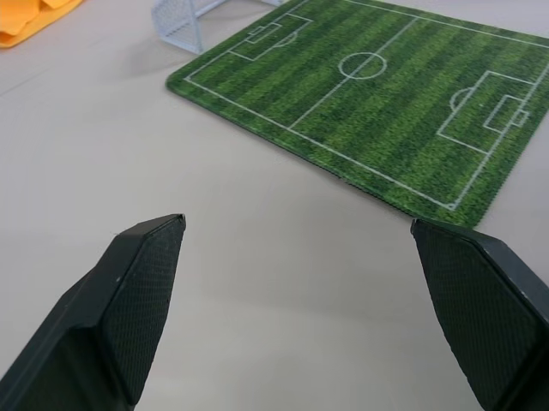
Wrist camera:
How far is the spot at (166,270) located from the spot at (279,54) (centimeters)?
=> 22.8 centimeters.
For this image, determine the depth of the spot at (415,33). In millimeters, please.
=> 266 millimeters.
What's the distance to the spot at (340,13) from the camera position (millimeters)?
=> 299 millimeters.
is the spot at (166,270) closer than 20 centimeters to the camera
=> Yes.
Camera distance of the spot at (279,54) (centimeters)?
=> 26.7 centimeters.
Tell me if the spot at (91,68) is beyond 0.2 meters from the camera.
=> Yes.
